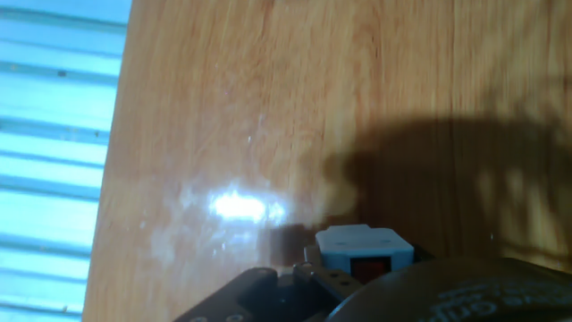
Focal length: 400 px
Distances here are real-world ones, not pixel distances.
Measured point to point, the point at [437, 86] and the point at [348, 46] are 7.9 centimeters apart.
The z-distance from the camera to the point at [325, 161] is 31.9 centimeters.
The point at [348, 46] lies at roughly 32.6 centimeters from the camera.
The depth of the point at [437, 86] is 32.6 centimeters.
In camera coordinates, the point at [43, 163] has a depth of 31.4 centimeters.
